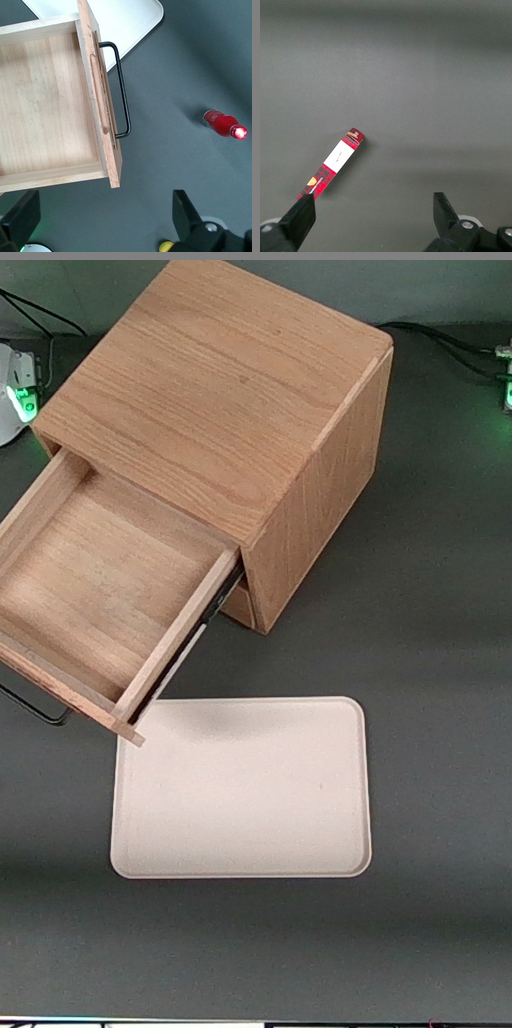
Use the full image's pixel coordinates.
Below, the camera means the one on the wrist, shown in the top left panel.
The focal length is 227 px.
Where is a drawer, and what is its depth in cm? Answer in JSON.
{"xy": [27, 105], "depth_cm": 46.2}
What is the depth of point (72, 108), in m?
0.46
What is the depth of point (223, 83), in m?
0.62
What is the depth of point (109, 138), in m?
0.36
